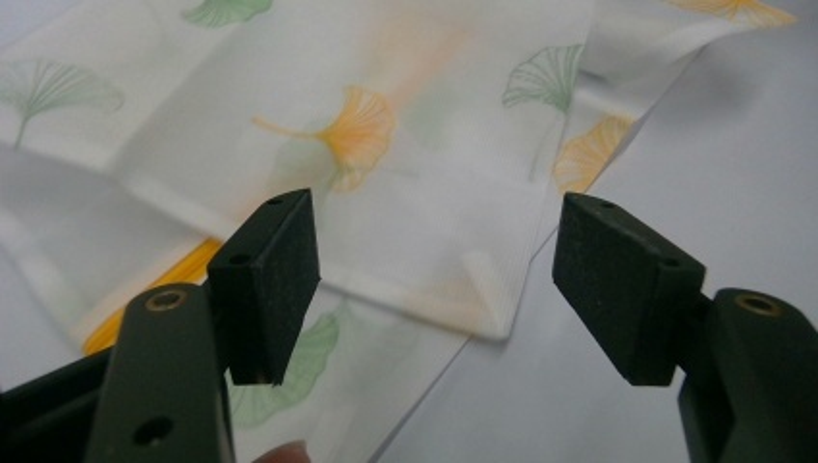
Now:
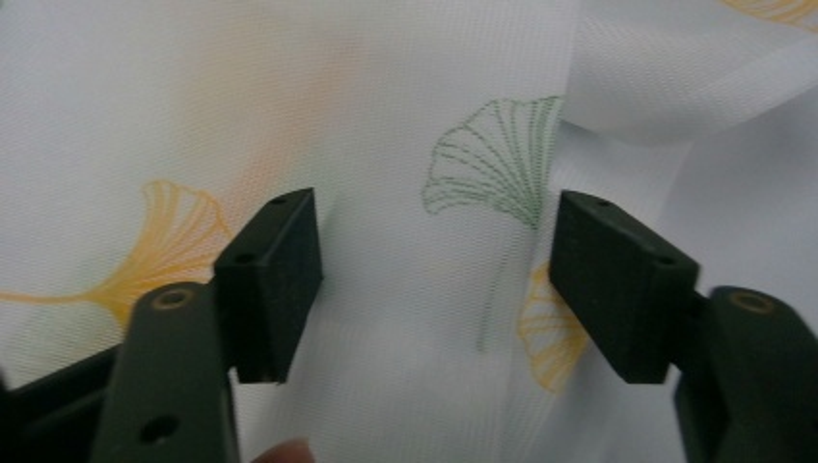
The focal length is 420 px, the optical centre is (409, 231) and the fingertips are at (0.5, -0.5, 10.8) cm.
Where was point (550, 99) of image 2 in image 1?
[577, 46]
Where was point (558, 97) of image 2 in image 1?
[582, 45]
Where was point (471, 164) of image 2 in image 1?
[531, 81]
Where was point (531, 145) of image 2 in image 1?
[567, 70]
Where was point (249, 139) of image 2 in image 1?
[403, 69]
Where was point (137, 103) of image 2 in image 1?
[339, 46]
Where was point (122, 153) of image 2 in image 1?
[331, 70]
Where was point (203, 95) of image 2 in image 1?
[376, 45]
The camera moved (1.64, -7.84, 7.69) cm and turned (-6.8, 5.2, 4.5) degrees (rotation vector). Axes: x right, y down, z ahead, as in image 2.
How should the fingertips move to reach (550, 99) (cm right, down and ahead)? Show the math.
In image 1: (577, 46)
Lens distortion: small
Corrected for the turn = (577, 46) rotated by (6.8, -5.2, -4.5) degrees = (526, -22)
Parallax in y = -22 - 99 = -121 px
Pixels from centre = -22 - 231 = -253 px
Depth = (focal length * move down - pixels from centre * move ahead) / parallax = (420 * (-7.84) - (-253) * 7.69) / (-121) = (-3292.8 - (-1945.57)) / (-121) = -1347.23 / (-121) = 11.1 cm
Right of the camera = (x - centre x) * depth / focal length = (550 - 409) * 11.1 / 420 = 3.7 cm
Down from the camera = (y - centre y) * depth / focal length = (99 - 231) * 11.1 / 420 = -3.5 cm
Offset = (right, down, depth) - fingertips = (3.7, -3.5, 11.1) - (0.5, -0.5, 10.8) = (3.2, -3.0, 0.3) cm
Between the fingers? no
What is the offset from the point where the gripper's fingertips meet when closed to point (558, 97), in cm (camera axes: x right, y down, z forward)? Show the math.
In image 1: (582, 45)
Lens distortion: small
Corrected for the turn = (582, 45) rotated by (6.8, -5.2, -4.5) degrees = (531, -23)
Parallax in y = -23 - 97 = -120 px
Pixels from centre = -23 - 231 = -254 px
Depth = (focal length * move down - pixels from centre * move ahead) / parallax = (420 * (-7.84) - (-254) * 7.69) / (-120) = (-3292.8 - (-1953.26)) / (-120) = -1339.54 / (-120) = 11.2 cm
Right of the camera = (x - centre x) * depth / focal length = (558 - 409) * 11.2 / 420 = 4.0 cm
Down from the camera = (y - centre y) * depth / focal length = (97 - 231) * 11.2 / 420 = -3.6 cm
Offset = (right, down, depth) - fingertips = (4.0, -3.6, 11.2) - (0.5, -0.5, 10.8) = (3.5, -3.1, 0.4) cm
Between the fingers? no
